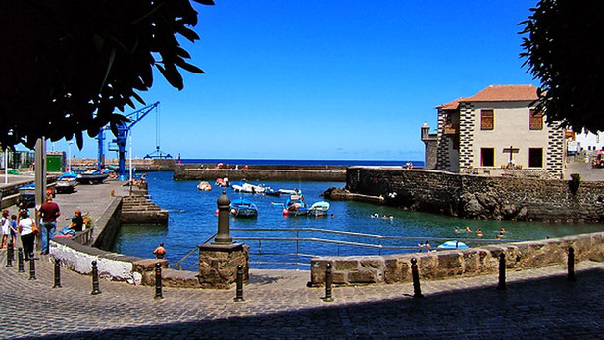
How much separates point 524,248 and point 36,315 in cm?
997

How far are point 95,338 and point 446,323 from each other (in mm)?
5147

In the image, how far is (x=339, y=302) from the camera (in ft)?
32.1

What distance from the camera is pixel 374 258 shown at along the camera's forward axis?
10.9m

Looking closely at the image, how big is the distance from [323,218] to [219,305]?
120ft

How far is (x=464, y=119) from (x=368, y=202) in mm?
14415

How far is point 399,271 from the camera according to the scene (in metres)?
10.9

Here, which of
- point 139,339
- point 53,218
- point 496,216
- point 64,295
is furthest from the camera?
point 496,216

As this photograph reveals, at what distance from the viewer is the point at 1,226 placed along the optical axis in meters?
17.7

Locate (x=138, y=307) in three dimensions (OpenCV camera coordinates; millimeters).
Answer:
(-2944, 2476, 9719)

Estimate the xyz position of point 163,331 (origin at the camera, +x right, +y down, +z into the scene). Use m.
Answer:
(-2.06, 2.40, 8.01)

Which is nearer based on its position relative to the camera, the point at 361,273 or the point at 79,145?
the point at 79,145

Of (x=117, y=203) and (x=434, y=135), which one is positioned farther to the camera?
(x=434, y=135)

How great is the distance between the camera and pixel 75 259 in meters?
13.3

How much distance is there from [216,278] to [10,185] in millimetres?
31012

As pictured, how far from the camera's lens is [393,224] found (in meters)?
41.1

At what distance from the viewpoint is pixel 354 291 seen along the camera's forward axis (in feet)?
34.7

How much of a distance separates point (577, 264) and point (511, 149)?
37215mm

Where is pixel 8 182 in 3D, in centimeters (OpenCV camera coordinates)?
(-2585, 112, 4744)

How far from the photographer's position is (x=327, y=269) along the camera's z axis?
10094mm

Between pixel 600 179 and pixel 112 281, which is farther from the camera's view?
pixel 600 179

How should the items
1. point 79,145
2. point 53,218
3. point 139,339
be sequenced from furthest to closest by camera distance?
1. point 53,218
2. point 139,339
3. point 79,145

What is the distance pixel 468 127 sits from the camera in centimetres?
4894
